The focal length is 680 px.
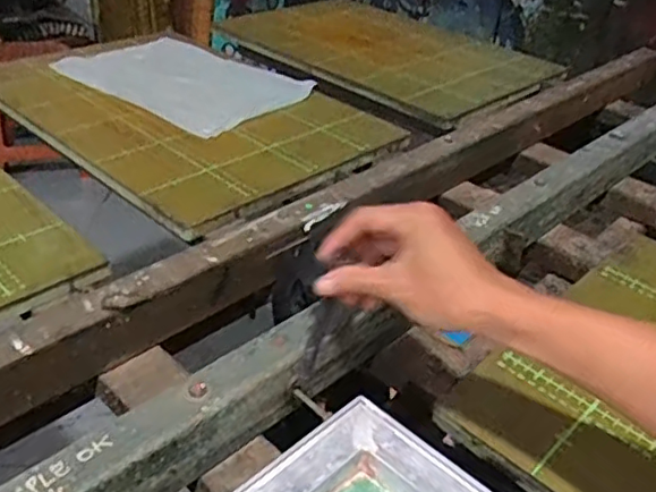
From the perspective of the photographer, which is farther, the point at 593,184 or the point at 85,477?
the point at 593,184

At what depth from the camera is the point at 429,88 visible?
3.752ft

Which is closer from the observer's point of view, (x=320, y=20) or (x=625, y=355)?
(x=625, y=355)

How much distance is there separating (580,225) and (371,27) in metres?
0.668

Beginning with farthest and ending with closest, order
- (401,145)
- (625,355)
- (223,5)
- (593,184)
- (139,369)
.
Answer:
1. (223,5)
2. (401,145)
3. (593,184)
4. (139,369)
5. (625,355)

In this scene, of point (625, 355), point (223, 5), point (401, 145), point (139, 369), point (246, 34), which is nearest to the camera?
point (625, 355)

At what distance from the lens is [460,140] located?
851 millimetres

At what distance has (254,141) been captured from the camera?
0.930 metres

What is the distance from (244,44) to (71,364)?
0.913 meters

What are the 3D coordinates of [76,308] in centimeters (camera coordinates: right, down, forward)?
(-20.4, 5.1, 55.0)

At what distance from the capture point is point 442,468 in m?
0.463

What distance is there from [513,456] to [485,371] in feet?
0.277

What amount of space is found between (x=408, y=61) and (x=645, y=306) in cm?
71.3

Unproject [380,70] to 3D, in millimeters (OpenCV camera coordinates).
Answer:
(94, -314, 1209)

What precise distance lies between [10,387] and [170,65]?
26.95 inches

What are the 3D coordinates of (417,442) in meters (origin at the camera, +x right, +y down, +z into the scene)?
(0.064, 0.139, 0.481)

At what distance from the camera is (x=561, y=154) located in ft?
3.301

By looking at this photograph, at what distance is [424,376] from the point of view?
59.7 cm

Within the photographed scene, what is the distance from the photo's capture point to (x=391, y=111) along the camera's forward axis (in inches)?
43.29

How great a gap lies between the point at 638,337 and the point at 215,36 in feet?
3.793

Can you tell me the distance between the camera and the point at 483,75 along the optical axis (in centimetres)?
116.8

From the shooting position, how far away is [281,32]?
131.7cm

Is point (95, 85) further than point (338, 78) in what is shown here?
No
